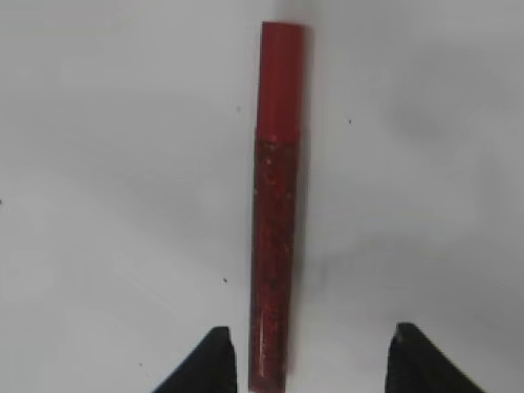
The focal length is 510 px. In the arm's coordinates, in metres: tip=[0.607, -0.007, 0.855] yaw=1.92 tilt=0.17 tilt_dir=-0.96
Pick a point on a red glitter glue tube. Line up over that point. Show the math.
Red glitter glue tube: pixel (271, 210)
Spot straight below the gripper: (334, 224)
Gap right in the picture ≈ -0.018 m
Gap up in the picture ≈ 0.011 m
Picture right, in the arm's axes = (cos(yaw), sin(yaw)) = (cos(1.92), sin(1.92)) = (-0.342, 0.940)
Picture up, in the arm's axes = (-sin(yaw), cos(yaw)) = (-0.940, -0.342)
Move = gap right × picture right + gap up × picture up = -0.018 × (-0.342, 0.940) + 0.011 × (-0.940, -0.342) = (-0.004, -0.021) m
Target = tip + move = (0.607, -0.007) + (-0.004, -0.021) = (0.603, -0.028) m
Distance to move = √((-0.004)² + (-0.021)²) = 0.021 m
Lined up before the move (within 0.02 m)? 0.021 ≥ 0.02, so no
